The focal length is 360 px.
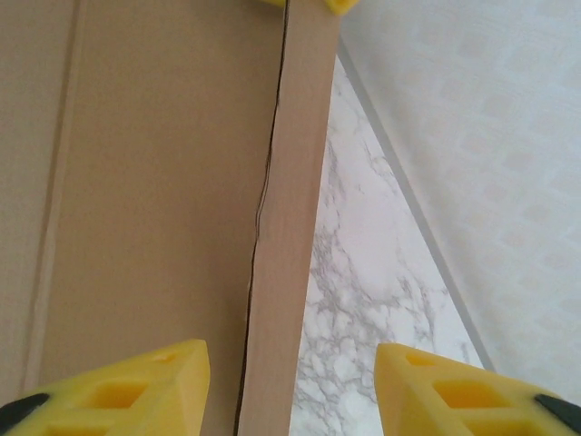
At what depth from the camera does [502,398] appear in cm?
6.4

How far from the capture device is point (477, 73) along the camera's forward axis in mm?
353

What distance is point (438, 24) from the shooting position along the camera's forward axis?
354 millimetres

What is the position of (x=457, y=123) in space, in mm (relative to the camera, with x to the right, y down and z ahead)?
(185, -108, 394)

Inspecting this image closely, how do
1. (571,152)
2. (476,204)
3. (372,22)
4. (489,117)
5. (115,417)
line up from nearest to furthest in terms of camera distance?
(115,417), (571,152), (489,117), (372,22), (476,204)

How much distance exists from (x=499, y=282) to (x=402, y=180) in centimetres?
18.9

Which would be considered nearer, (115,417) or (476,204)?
(115,417)

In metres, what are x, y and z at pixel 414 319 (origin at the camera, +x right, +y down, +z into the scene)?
(0.152, 0.120, 0.435)

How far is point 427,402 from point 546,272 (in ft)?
1.48

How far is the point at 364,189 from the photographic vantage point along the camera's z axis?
410mm

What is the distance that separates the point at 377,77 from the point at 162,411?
44.6cm

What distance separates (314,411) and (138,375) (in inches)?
12.31

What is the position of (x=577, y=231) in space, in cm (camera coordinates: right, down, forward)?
(29.7, 1.0, 36.5)

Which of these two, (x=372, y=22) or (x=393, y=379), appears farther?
(x=372, y=22)

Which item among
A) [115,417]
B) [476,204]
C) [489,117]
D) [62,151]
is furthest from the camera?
[476,204]

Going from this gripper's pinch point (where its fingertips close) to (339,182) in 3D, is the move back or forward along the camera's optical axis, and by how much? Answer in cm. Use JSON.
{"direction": "forward", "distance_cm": 29.6}

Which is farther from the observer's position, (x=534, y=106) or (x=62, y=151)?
(x=534, y=106)

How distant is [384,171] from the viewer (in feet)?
1.42

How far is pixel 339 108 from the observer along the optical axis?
0.40 m

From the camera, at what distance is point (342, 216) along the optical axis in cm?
38.6

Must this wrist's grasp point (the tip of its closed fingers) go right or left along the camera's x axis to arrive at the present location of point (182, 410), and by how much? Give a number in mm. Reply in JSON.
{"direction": "left", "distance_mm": 23}

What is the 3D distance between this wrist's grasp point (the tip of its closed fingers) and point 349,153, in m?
0.34

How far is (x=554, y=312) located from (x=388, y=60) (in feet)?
1.20

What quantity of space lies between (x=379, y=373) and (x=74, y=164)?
203 mm

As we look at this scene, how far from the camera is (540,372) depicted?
0.50 meters

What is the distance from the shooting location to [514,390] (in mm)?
65

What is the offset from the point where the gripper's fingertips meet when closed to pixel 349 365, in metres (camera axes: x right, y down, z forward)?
(0.060, 0.114, 0.277)
